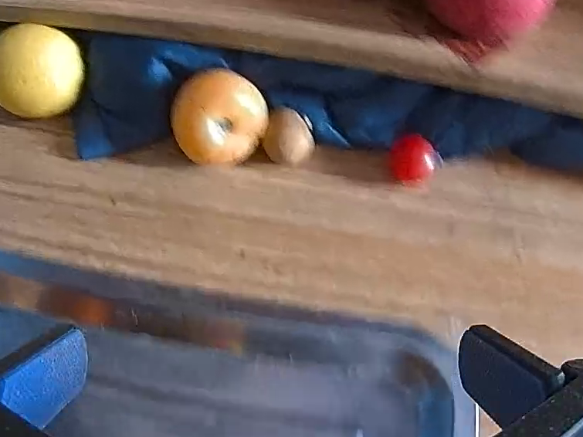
- Which is more close to camera, the speckled yellow fruit at column 32, row 65 or the metal tray at column 203, row 389? Reply in plain English.
- Should be the metal tray.
- How wide is the red cherry tomato at column 413, row 159 from the gripper's point of view, in centimetres? Reply in plain English.
- Looks like 2.7 centimetres.
